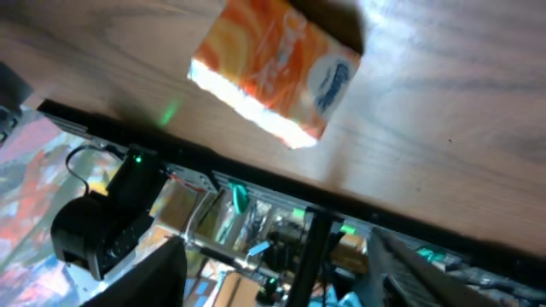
### What's the move from fingertips to the small orange-and-white packet, per gripper axis?
Options: 1 millimetre to the right, 53 millimetres up, 49 millimetres forward | 1 millimetre to the right, 53 millimetres down, 49 millimetres forward
1 millimetre to the right, 53 millimetres up, 49 millimetres forward

